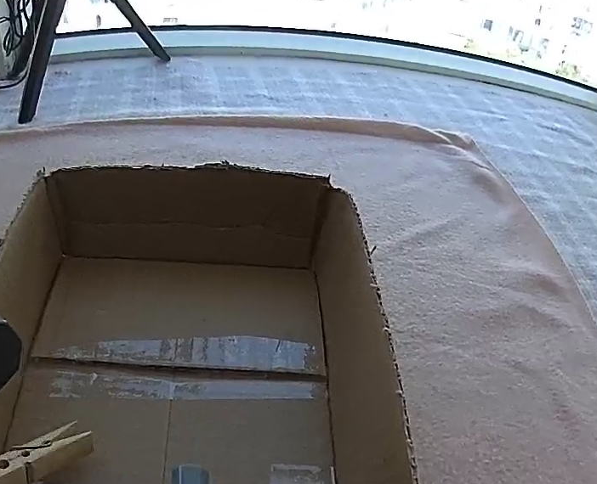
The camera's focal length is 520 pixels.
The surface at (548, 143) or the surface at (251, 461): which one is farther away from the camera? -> surface at (548, 143)
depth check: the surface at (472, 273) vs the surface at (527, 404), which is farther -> surface at (472, 273)
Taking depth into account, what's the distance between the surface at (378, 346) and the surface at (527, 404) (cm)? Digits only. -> 12.7
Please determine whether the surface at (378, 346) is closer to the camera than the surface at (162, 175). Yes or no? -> yes
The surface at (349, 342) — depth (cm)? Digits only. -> 24.4
